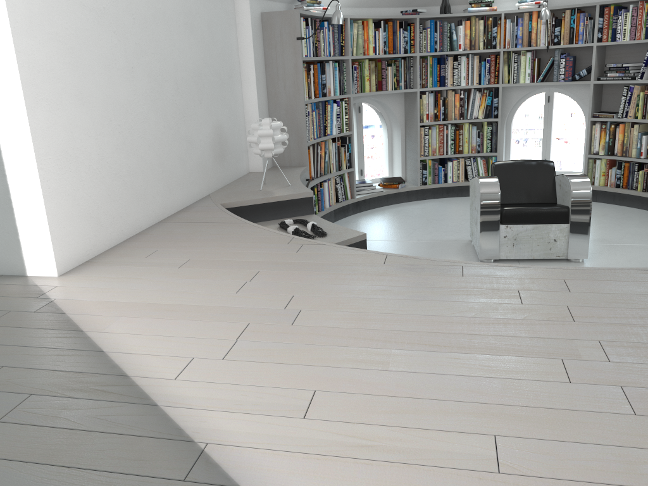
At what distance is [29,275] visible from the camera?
2.63 metres

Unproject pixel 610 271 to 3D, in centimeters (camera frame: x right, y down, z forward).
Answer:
(118, 18, 231)

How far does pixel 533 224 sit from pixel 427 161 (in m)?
2.35

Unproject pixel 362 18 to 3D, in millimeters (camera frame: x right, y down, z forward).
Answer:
(401, -2140, 5784)

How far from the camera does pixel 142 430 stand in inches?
56.2

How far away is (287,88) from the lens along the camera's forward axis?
16.5 feet

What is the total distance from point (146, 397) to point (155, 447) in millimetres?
237

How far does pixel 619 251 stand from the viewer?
456 centimetres

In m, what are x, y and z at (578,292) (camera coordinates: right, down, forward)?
(0.96, 0.25, 2.12)

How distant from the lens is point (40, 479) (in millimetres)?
1273

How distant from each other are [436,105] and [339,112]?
132cm

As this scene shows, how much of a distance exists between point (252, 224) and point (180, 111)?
1025 mm

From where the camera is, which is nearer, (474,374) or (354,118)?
(474,374)

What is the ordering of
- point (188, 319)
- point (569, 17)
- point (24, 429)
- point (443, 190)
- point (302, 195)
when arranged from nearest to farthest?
point (24, 429)
point (188, 319)
point (302, 195)
point (569, 17)
point (443, 190)

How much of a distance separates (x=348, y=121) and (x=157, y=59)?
9.02ft

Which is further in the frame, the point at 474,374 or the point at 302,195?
the point at 302,195

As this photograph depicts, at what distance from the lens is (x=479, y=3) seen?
6.11 metres

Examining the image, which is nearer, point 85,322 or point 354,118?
point 85,322

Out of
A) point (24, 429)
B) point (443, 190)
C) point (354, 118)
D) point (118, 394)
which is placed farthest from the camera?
point (354, 118)

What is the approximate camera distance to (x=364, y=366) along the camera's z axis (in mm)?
1675

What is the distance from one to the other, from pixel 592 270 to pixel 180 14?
2967 mm

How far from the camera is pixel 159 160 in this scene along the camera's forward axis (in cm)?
348

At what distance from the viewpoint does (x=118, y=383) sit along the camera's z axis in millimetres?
1657
